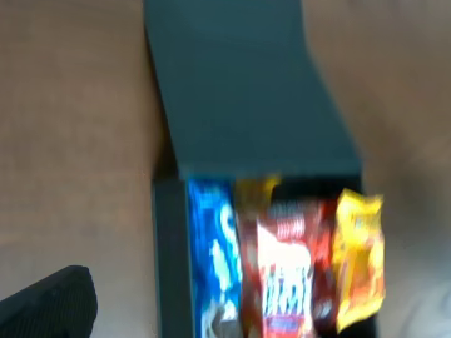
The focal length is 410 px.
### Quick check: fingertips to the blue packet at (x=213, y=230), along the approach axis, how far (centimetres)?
19.1

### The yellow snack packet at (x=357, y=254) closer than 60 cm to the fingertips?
yes

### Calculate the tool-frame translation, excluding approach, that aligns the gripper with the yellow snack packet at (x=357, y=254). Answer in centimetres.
right by 7.3, down by 18.5

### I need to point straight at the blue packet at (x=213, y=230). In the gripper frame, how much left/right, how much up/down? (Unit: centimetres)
left by 5.2, down by 13.3

